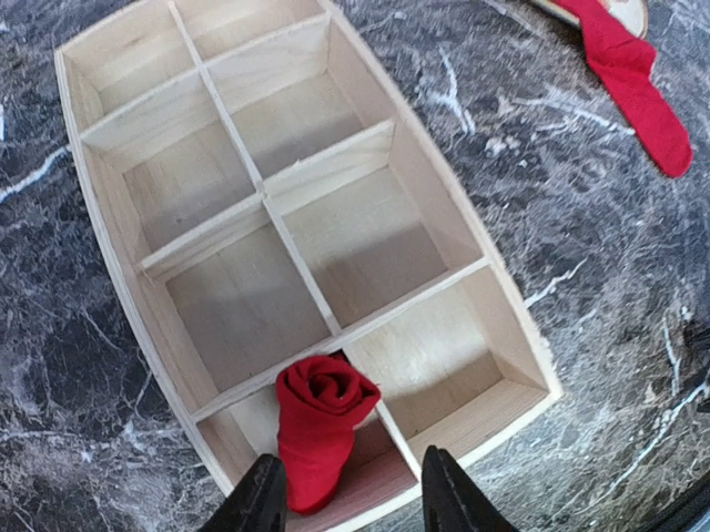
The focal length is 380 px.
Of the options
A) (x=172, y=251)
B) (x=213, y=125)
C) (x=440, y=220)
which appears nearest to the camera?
(x=172, y=251)

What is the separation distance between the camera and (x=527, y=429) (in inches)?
8.14

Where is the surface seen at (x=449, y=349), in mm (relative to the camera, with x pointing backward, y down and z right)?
(-207, 47, 59)

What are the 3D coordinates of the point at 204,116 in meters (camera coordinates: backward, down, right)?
(-0.205, -0.090, -0.085)

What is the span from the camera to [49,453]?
18.0 cm

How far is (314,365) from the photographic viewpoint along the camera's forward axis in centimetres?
14.3

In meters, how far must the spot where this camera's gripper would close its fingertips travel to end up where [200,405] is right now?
0.10

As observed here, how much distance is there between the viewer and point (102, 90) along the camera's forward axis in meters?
0.21

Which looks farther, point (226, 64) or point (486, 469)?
point (486, 469)

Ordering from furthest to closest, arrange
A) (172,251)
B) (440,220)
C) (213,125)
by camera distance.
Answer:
1. (213,125)
2. (440,220)
3. (172,251)

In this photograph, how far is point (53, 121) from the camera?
0.21 meters

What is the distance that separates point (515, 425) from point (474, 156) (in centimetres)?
16.0

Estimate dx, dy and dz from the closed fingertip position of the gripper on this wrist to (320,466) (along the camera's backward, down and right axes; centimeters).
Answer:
(-5.6, 3.2, -1.3)

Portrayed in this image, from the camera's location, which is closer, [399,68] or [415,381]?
[415,381]

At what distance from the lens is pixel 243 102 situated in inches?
8.39

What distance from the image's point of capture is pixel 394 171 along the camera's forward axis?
8.44 inches

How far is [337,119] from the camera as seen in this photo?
0.22 meters

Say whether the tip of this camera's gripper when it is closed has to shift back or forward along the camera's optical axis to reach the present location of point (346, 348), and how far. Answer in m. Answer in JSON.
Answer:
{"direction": "forward", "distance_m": 0.064}

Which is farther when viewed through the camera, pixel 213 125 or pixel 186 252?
pixel 213 125

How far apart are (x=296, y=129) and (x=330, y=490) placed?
0.649 feet

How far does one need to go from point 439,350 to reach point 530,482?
117 millimetres

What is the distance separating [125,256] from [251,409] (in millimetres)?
103

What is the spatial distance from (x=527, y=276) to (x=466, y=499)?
0.18m

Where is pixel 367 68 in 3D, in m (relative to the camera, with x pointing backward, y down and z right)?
(-0.176, -0.102, 0.011)

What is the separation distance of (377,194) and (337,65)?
0.272 ft

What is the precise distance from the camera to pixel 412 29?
9.31 inches

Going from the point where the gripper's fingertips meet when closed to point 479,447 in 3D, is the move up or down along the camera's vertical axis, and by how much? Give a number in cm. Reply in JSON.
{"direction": "down", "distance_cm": 2.9}
